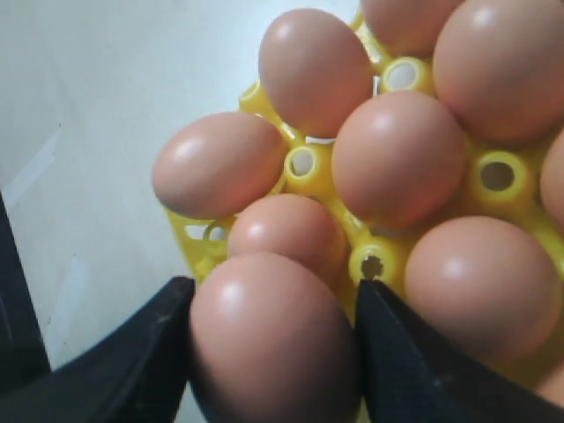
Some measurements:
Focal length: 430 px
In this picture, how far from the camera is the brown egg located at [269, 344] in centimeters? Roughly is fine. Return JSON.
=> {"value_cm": 9}
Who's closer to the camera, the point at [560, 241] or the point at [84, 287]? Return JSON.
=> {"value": "point at [560, 241]"}
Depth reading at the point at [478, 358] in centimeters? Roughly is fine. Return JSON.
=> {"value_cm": 12}
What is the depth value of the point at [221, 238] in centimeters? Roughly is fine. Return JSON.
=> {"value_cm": 19}
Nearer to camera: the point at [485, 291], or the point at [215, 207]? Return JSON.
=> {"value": "point at [485, 291]"}
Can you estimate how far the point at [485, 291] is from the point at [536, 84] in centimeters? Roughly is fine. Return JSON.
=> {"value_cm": 6}
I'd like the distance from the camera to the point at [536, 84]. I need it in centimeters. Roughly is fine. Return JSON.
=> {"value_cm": 12}
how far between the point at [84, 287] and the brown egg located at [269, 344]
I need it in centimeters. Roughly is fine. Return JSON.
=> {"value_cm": 23}
